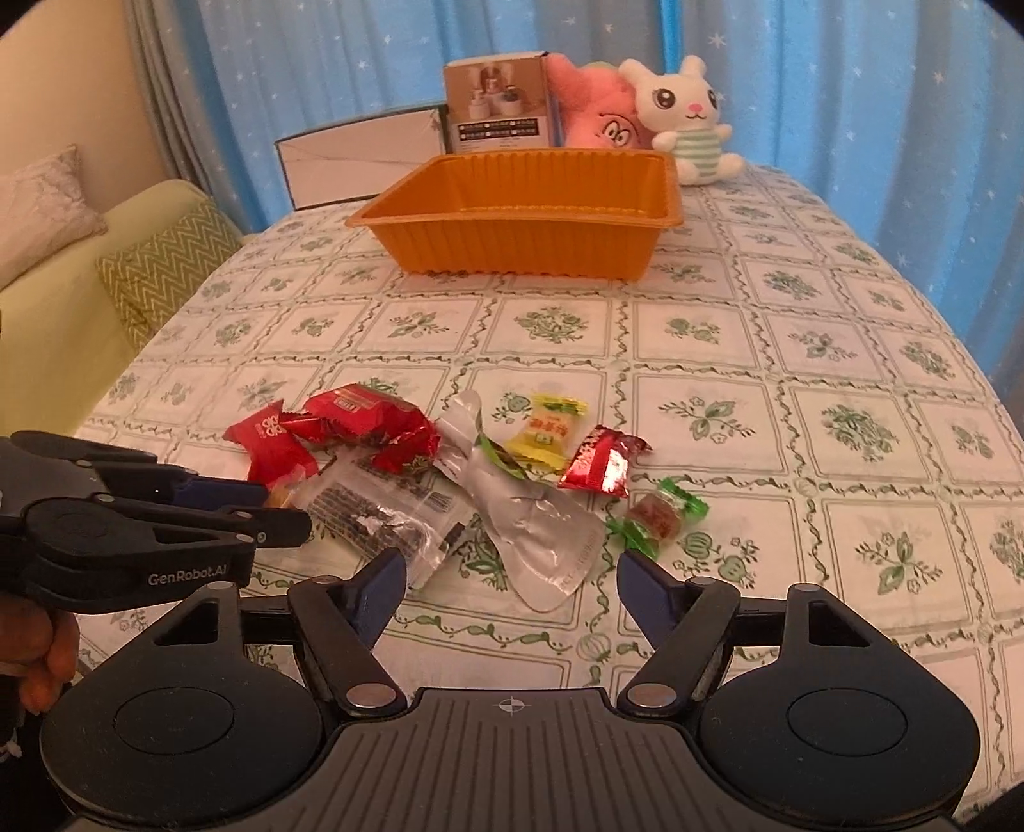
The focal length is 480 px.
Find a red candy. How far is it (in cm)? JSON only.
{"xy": [601, 464], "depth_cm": 22.3}
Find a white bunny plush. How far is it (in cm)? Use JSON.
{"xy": [688, 118], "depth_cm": 46.2}
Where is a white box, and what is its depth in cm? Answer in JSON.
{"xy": [358, 157], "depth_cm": 57.8}
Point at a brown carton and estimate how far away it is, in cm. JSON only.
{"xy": [499, 108], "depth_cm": 52.1}
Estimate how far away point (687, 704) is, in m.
0.055
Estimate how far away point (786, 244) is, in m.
0.392
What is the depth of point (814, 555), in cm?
18.5
